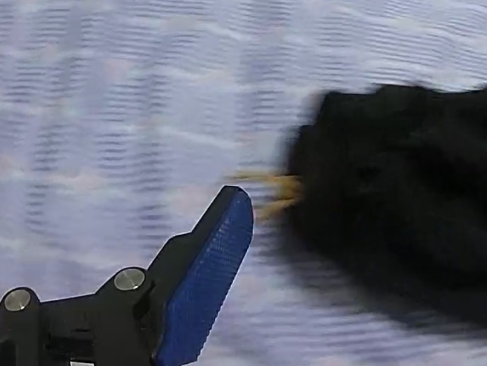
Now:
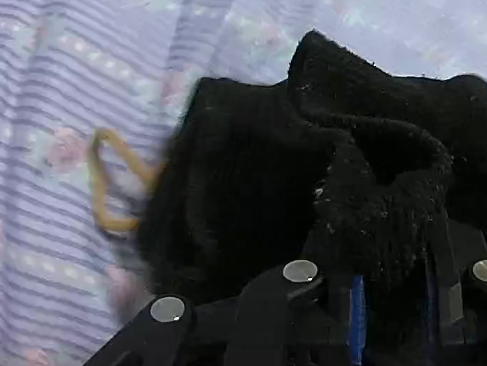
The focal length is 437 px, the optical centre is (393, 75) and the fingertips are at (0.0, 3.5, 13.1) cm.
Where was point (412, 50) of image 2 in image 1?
[429, 73]
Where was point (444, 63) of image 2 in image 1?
[458, 77]
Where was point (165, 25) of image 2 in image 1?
[238, 102]
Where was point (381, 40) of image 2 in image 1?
[401, 72]
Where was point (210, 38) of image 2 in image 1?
[275, 104]
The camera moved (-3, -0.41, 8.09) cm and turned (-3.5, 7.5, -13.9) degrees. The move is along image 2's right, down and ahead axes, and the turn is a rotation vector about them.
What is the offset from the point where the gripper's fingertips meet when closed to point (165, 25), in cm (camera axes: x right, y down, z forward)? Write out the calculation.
Same point in image 1: (238, 102)
Lens distortion: too large to triangulate
Estimated depth ≈ 20.3 cm
Right of the camera ≈ -11.8 cm
Down from the camera ≈ -2.6 cm
From the fingertips = (right, down, depth) - fingertips = (-11.8, -2.6, 20.3) - (0.0, 3.5, 13.1) = (-11.8, -6.1, 7.2) cm
Between the fingers? no
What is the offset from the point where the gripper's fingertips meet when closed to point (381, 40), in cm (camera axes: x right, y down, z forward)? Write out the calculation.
Same point in image 1: (401, 72)
Lens distortion: small
Without the rotation = (401, 72) rotated by (3.5, -7.5, 13.9) degrees = (348, 40)
Shift in x = 348 - 381 = -33 px
Pixels from centre = 348 - 393 = -45 px
Depth = (focal length * move right - pixels from centre * move ahead) / shift = (437 * (-3) - (-45) * 8.09) / (-33) = (-1311 - (-364.05)) / (-33) = -946.95 / (-33) = 28.7 cm
Right of the camera = (x - centre x) * depth / focal length = (381 - 393) * 28.7 / 437 = -0.8 cm
Down from the camera = (y - centre y) * depth / focal length = (40 - 75) * 28.7 / 437 = -2.3 cm
From the fingertips = (right, down, depth) - fingertips = (-0.8, -2.3, 28.7) - (0.0, 3.5, 13.1) = (-0.8, -5.8, 15.6) cm
Between the fingers? no
